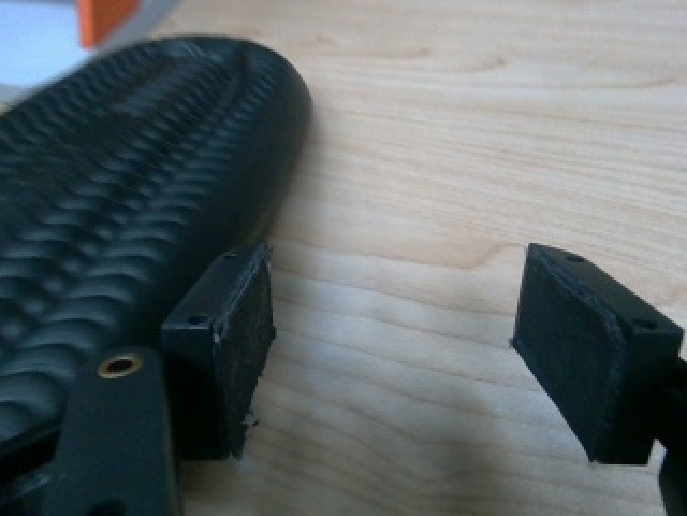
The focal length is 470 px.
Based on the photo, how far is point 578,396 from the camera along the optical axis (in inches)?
3.01

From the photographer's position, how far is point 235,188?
0.426 feet

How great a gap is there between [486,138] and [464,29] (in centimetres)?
7.6

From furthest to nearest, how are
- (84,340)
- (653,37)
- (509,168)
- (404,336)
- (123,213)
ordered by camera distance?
(653,37) → (509,168) → (404,336) → (123,213) → (84,340)

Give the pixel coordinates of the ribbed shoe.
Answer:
(78, 194)

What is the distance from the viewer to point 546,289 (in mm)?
87

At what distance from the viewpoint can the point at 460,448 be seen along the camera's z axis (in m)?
0.12

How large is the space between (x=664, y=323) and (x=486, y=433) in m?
0.06

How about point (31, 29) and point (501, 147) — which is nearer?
point (501, 147)

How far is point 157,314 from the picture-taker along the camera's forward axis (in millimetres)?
91

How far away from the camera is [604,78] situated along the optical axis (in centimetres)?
19.2

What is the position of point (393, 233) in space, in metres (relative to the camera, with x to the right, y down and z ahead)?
(0.017, -0.008, 0.156)

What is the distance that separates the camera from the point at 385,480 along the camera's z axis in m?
0.11

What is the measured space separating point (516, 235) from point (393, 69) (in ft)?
0.33

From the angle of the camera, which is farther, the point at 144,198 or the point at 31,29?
the point at 31,29

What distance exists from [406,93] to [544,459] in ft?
0.48

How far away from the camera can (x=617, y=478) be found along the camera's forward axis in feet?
0.36

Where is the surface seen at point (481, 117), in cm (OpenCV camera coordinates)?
(5.5, -5.6, 18.4)
